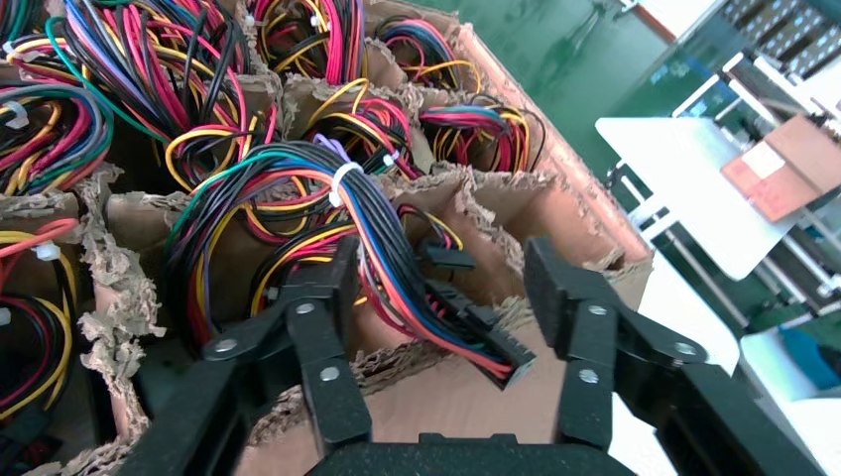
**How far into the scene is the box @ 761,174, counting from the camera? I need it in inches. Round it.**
about 56 in

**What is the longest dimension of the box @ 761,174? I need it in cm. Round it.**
about 24 cm

